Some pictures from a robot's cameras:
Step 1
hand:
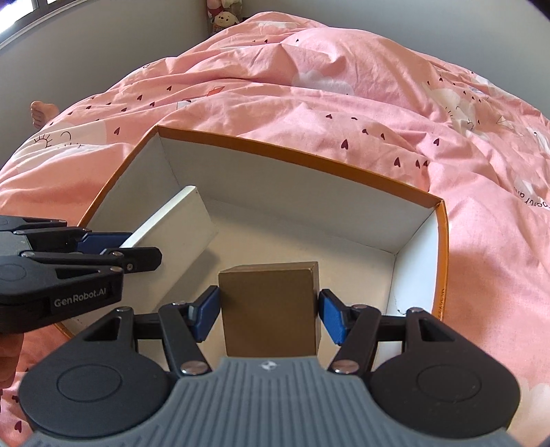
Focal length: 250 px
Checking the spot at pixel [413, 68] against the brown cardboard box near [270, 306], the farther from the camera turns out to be the spot at pixel [413, 68].
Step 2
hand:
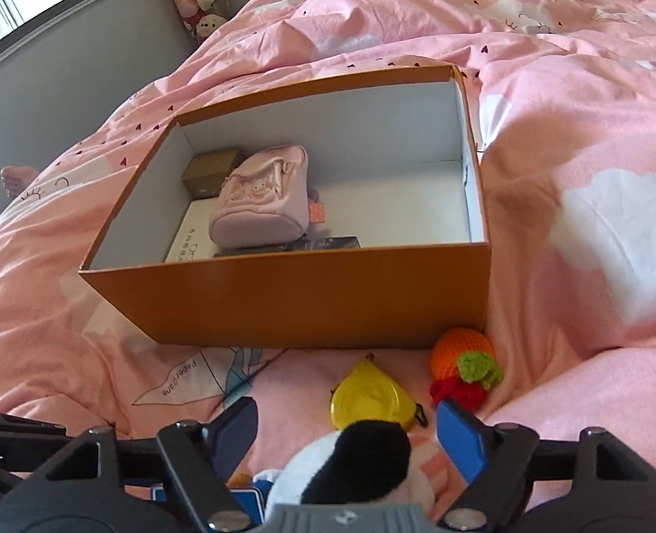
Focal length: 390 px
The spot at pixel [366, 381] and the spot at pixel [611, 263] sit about 0.177 m from each other.
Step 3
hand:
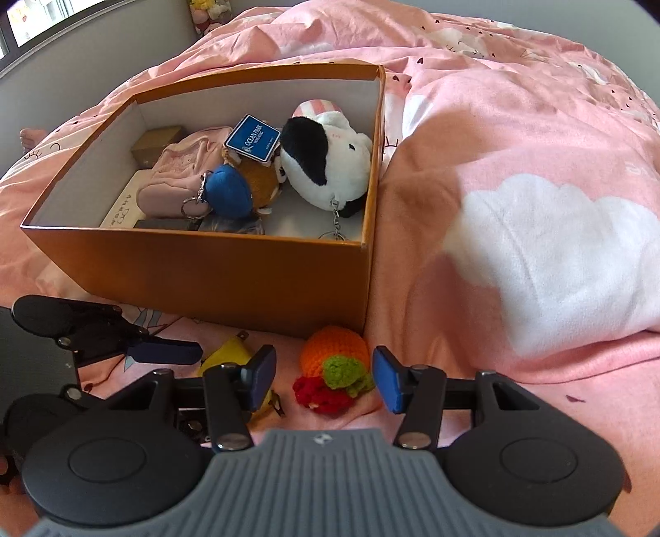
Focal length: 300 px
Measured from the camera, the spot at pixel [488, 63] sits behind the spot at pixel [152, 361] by 0.239 m.
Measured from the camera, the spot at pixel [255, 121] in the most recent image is 0.255 m away.
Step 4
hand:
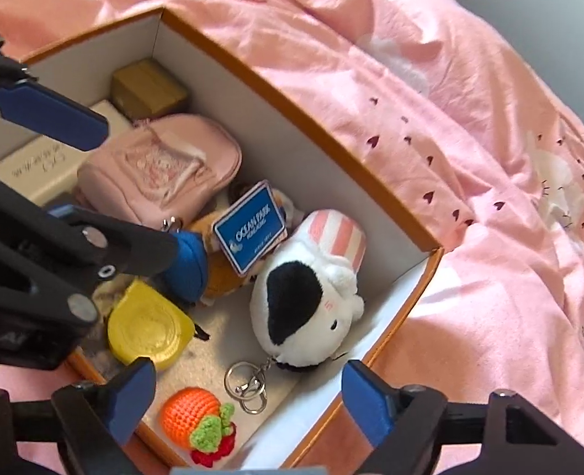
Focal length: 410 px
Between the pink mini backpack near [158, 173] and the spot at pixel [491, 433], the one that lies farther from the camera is the pink mini backpack near [158, 173].
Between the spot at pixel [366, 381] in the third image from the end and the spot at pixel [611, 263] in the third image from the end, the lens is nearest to the spot at pixel [611, 263] in the third image from the end.
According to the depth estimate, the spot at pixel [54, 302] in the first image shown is 0.081 m from the camera.
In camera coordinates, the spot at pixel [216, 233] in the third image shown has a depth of 0.131 m.
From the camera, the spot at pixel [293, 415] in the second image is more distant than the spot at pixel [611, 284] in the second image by 0.083 m.
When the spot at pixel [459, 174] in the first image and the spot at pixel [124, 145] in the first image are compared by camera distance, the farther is the spot at pixel [124, 145] in the first image.
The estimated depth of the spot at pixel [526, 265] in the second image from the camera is 0.246 m.
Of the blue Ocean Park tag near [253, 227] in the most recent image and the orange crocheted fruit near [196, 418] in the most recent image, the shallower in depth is the orange crocheted fruit.
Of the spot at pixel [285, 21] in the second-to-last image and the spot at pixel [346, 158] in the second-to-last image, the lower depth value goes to the spot at pixel [346, 158] in the second-to-last image.
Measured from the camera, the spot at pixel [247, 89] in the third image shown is 0.271 m away.
